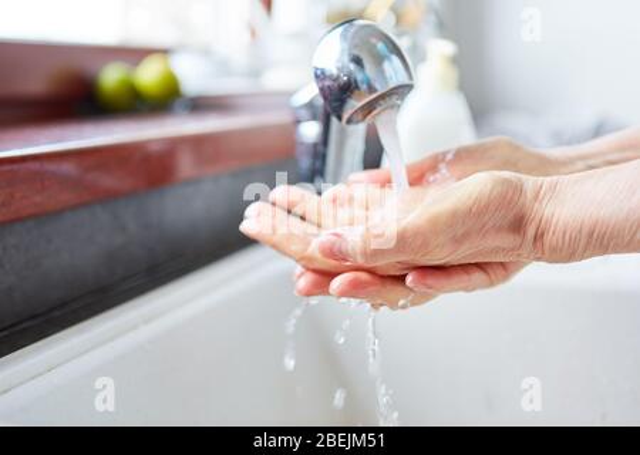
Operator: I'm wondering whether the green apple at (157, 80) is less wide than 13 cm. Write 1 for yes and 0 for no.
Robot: 1
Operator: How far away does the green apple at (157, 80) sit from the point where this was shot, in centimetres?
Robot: It's roughly 134.3 cm from the lens.
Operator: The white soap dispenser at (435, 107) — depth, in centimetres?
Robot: Close to 128.0 cm.
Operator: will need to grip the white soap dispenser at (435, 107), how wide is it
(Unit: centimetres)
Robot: About 8.3 cm across.
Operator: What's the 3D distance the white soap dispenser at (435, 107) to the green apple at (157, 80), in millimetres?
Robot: Roughly 361 mm.
